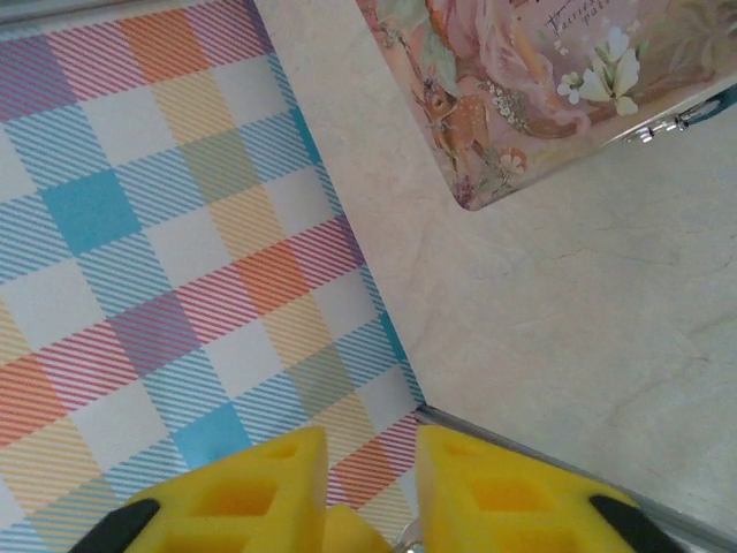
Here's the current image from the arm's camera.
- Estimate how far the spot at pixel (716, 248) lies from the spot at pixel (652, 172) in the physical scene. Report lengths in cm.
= 5.6
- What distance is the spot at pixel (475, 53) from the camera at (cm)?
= 23.0
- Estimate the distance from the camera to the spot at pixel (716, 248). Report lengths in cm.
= 25.5
